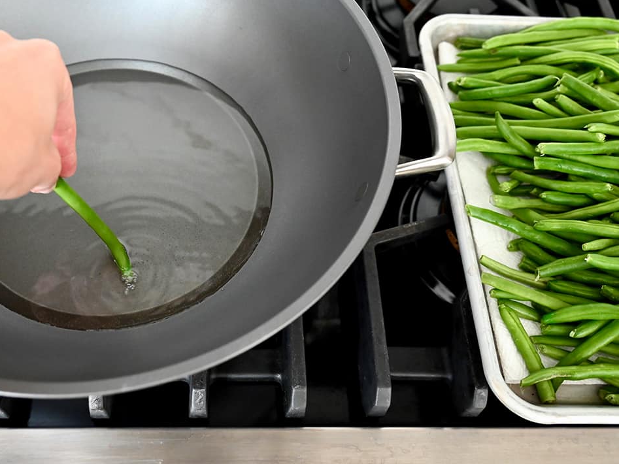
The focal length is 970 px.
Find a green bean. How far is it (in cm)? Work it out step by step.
Location: (532, 133)
Opposite edges: (456, 131), (604, 136)
Size in pixels = sqrt((604 - 456)^2 + (136 - 131)^2) = 148 px
True size ≈ 11.0 cm
Depth = focal length * true size / size in pixels = 970 * 11.0 / 148 = 72.1 cm
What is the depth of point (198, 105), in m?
0.763
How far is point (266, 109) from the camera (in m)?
0.754
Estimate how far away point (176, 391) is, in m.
0.661
